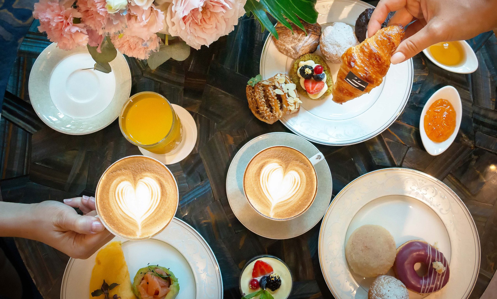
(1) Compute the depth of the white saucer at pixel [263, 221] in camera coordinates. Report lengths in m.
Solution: 0.499 m
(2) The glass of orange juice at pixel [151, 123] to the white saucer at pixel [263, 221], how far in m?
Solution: 0.207 m
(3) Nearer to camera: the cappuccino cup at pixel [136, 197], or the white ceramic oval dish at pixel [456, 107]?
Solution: the cappuccino cup
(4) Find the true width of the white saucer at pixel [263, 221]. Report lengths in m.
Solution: 0.151 m
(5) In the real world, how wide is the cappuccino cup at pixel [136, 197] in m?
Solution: 0.103 m
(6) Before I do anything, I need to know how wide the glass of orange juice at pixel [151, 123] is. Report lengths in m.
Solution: 0.074 m
